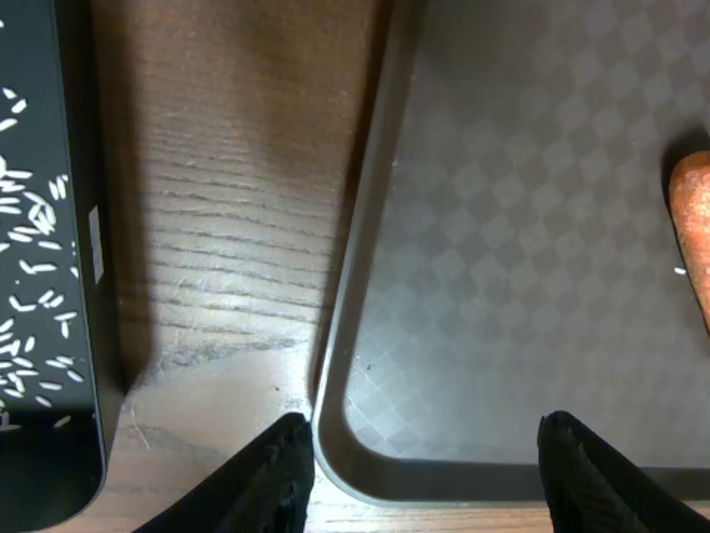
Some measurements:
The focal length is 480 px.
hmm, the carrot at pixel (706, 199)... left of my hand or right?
Right
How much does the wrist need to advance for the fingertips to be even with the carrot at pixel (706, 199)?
4 inches
